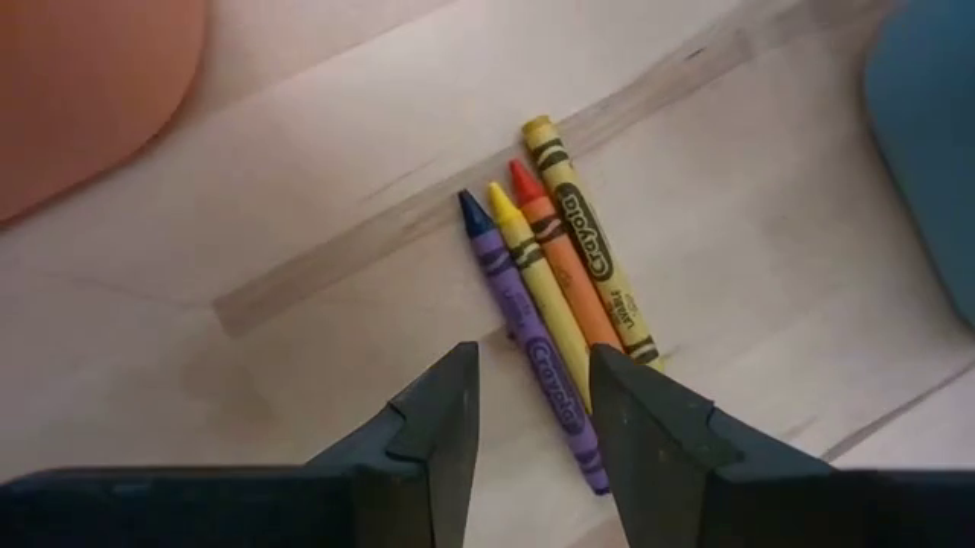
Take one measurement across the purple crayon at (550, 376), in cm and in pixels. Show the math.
Actual size ≈ 9.3 cm
Endpoints: (460, 192), (607, 491)
Size in the image = √((607 - 460)² + (491 - 192)²) = 333 px
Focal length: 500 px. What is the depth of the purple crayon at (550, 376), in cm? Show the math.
Depth = focal length · actual size / size in the image = 500 · 9.3 / 333 = 14.0 cm
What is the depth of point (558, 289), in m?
0.136
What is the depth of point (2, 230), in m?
0.123
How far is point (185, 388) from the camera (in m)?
0.129
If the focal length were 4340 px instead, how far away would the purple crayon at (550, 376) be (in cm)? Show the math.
Depth = focal length · actual size / size in the image = 4340 · 9.3 / 333 = 121.2 cm
